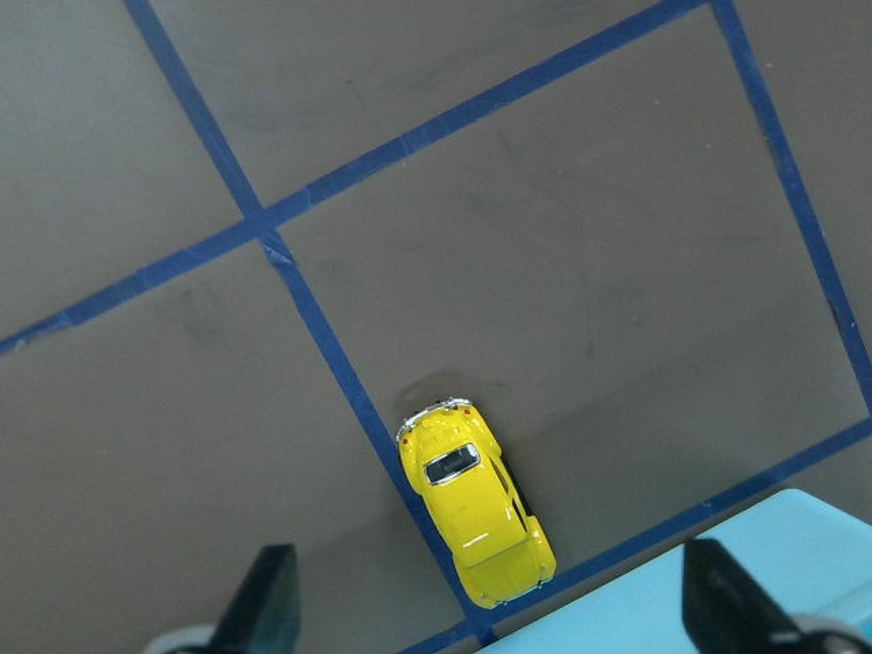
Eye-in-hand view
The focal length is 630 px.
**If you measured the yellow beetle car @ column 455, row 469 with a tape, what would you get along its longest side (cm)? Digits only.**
10.3

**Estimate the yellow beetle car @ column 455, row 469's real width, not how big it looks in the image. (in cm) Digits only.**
4.2

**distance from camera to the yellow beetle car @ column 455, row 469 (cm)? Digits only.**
29.0

